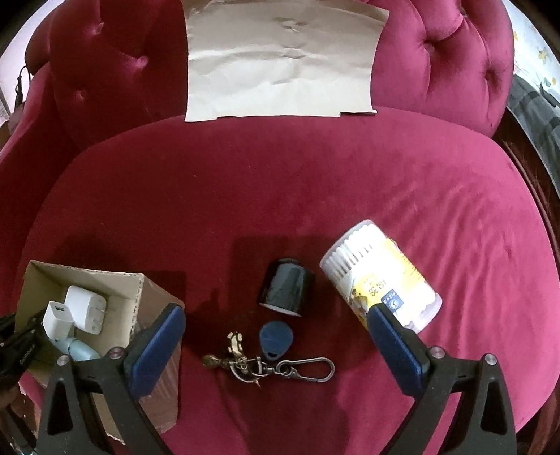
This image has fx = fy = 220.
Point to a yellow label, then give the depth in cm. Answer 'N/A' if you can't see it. column 379, row 275, 13.2 cm
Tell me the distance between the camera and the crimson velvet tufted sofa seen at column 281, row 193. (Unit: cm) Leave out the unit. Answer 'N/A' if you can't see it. 23.5
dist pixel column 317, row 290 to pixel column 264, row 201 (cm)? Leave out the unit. 10.5
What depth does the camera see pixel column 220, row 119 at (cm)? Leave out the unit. 31.8
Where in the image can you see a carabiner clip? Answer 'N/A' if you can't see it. column 284, row 370
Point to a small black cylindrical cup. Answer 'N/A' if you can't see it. column 285, row 288
